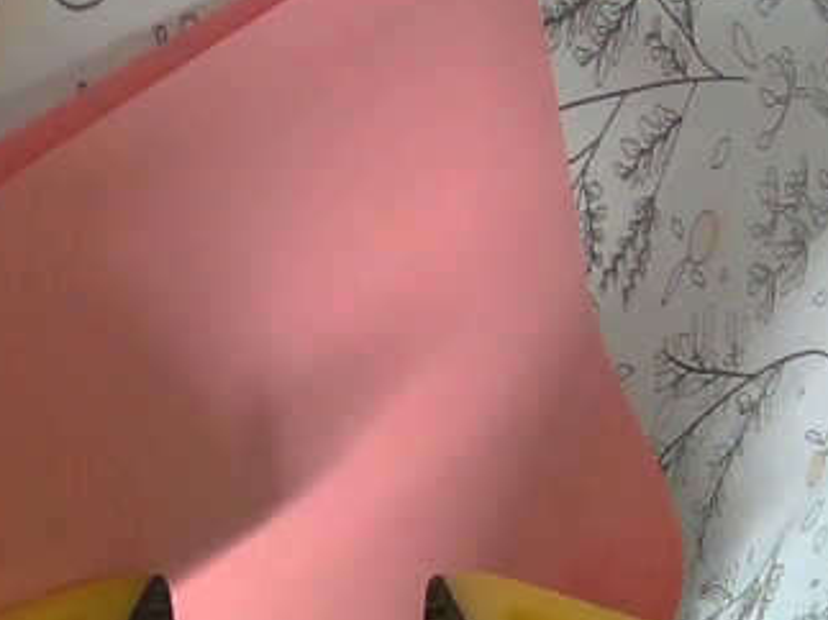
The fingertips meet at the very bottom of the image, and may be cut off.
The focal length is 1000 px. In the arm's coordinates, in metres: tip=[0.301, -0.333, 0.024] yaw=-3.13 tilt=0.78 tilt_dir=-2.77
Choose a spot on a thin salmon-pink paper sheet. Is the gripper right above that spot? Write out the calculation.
Thin salmon-pink paper sheet: at (239, 329)
Where the gripper would land: (240, 582)
Error right in the picture ≈ -0.001 m
Error up in the picture ≈ 0.027 m
Picture right, in the arm's axes = (cos(yaw), sin(yaw)) = (cos(-3.13), sin(-3.13)) = (-1.000, -0.012)
Picture up, in the arm's axes = (-sin(yaw), cos(yaw)) = (0.012, -1.000)
Move = error right · picture right + error up · picture up = -0.001 · (-1.000, -0.012) + 0.027 · (0.012, -1.000) = (0.001, -0.027) m
Goal = tip + move = (0.301, -0.333) + (0.001, -0.027) = (0.302, -0.360) m
Distance to move = √(0.001² + (-0.027)²) = 0.027 m
Lined up (within 0.02 m)? 0.027 ≥ 0.02, so no
